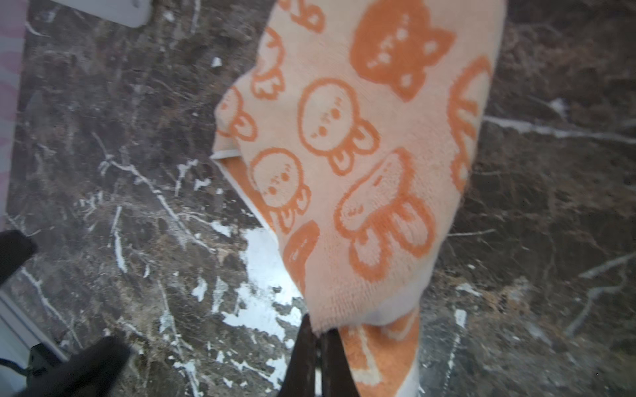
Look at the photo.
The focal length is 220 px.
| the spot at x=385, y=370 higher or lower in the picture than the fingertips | lower |
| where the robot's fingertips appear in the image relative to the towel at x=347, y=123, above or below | below |
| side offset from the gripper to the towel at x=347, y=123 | right 23 millimetres |
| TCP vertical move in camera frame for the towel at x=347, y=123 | up |
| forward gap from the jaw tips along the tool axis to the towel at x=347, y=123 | 92 millimetres |
